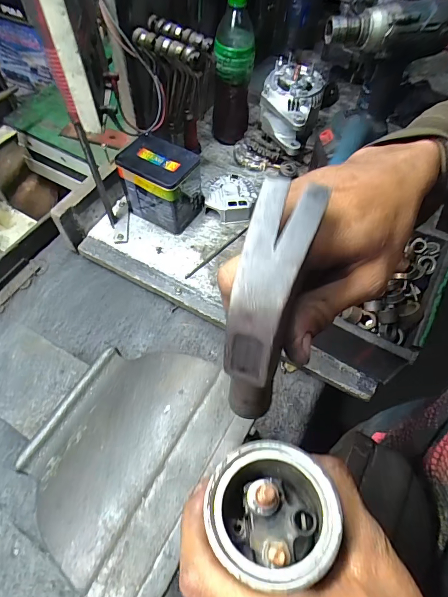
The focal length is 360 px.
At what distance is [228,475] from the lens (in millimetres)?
187

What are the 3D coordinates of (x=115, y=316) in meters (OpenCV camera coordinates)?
(-0.199, 0.032, 0.666)

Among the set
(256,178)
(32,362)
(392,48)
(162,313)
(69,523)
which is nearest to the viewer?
(69,523)

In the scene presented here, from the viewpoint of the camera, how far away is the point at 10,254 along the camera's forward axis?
2.163 ft

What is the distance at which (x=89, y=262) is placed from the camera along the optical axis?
0.712m

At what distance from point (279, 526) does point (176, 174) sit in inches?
21.62

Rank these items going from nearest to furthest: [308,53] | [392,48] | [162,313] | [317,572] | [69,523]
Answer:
1. [317,572]
2. [69,523]
3. [392,48]
4. [162,313]
5. [308,53]

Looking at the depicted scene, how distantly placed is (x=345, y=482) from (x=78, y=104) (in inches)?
18.98

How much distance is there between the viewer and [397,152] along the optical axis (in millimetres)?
222

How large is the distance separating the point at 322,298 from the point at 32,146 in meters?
1.134

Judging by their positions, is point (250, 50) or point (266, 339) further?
point (250, 50)

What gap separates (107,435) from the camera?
0.312m

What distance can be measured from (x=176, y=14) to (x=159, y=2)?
0.089 metres

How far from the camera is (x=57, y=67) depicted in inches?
16.22

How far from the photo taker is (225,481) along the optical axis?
0.185 meters

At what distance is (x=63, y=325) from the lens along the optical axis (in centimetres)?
64.8

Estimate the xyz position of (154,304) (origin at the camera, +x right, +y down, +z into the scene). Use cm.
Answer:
(-12.8, 1.1, 67.1)

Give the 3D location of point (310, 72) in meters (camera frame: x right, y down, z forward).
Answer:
(0.179, -0.468, 0.752)

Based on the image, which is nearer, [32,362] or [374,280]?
[374,280]

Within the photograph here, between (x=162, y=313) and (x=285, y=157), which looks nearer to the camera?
(x=162, y=313)

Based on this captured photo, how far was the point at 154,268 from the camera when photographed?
67.1 centimetres

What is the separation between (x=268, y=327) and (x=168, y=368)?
0.195 m

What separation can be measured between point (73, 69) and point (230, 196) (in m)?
0.355
